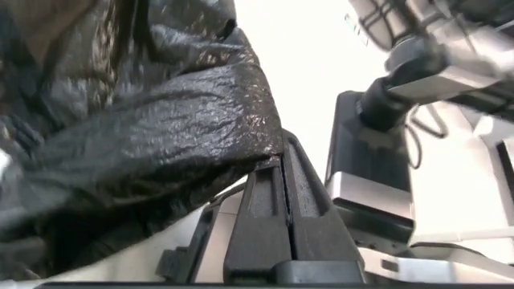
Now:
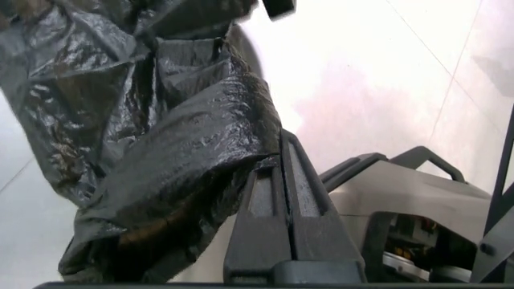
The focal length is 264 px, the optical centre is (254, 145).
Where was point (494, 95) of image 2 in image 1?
hidden
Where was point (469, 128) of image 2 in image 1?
hidden
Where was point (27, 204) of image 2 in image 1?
out of view
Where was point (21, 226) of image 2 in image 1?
out of view
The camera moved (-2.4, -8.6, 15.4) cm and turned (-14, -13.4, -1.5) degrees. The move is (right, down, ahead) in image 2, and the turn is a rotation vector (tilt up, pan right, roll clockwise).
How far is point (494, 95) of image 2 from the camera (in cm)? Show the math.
Same point in image 1: hidden, so can't triangulate
Depth ≈ 92.1 cm
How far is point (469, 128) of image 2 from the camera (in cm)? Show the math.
Same point in image 1: hidden, so can't triangulate
Depth ≈ 85.3 cm
